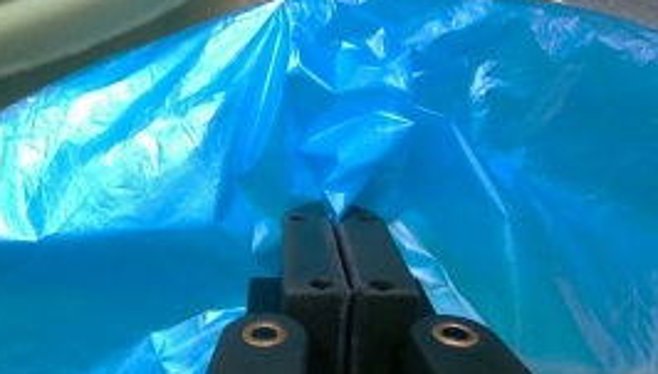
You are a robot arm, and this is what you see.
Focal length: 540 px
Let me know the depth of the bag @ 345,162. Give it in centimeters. 12.4 centimetres
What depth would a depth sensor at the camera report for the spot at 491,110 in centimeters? 13.8 centimetres
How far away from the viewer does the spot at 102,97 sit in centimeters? 11.9 centimetres
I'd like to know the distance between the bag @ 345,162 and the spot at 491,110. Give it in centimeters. 4.1 centimetres
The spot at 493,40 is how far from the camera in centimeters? 13.9 centimetres
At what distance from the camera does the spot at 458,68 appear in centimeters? 13.8 centimetres
